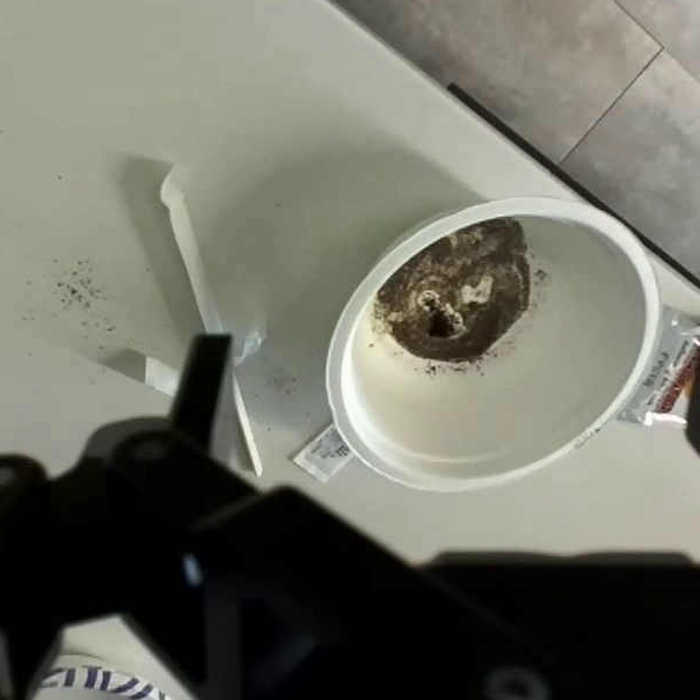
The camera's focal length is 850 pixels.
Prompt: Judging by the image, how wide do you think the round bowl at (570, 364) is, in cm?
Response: 15.3 centimetres

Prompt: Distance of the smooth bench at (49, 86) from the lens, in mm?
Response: 333 millimetres

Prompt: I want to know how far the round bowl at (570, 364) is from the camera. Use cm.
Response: 41.9 centimetres

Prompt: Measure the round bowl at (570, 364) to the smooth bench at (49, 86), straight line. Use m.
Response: 0.273 metres

